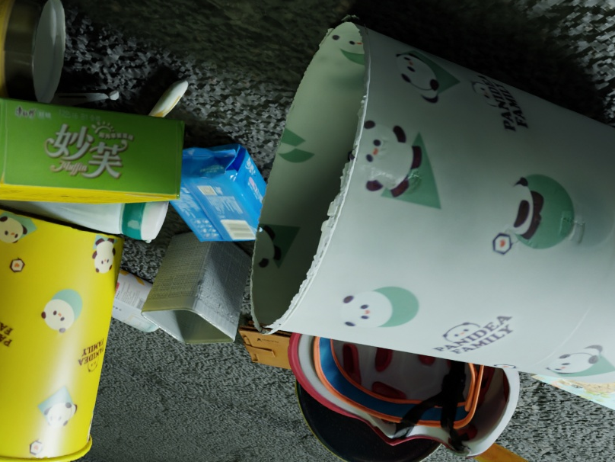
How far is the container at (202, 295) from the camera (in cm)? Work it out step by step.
Opposite edges: (211, 242), (185, 343)
Real size ~ 12.7 cm
Apparent size = sqrt((211 - 185)**2 + (343 - 242)**2) = 104 px
Focal length ~ 700 px
Distance from the camera = focal length * real size / apparent size = 700 * 12.7 / 104 = 85.5 cm
